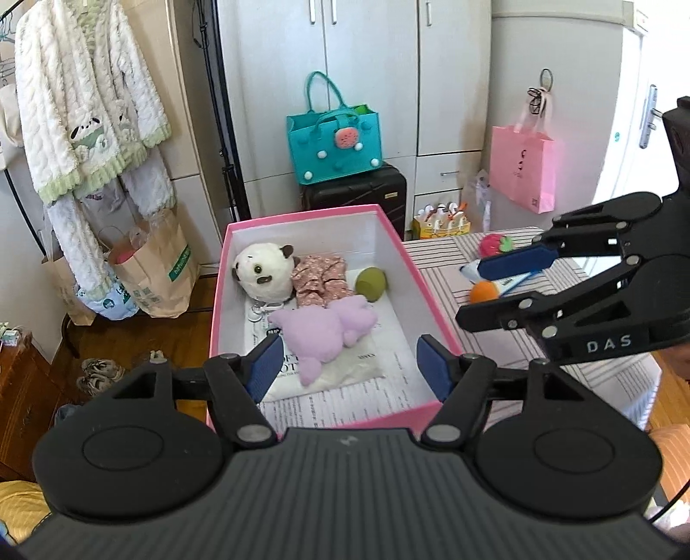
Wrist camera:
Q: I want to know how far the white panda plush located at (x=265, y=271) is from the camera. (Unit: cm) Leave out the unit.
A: 37.3
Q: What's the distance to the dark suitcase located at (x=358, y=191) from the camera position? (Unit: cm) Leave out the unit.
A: 102.4
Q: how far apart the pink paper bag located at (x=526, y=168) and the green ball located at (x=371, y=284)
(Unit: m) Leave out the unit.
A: 0.878
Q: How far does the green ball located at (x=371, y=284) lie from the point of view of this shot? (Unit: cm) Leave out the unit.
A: 42.1
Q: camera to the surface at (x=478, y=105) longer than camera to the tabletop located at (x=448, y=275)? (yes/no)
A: yes
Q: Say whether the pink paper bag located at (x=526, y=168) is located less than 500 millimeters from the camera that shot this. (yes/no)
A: no
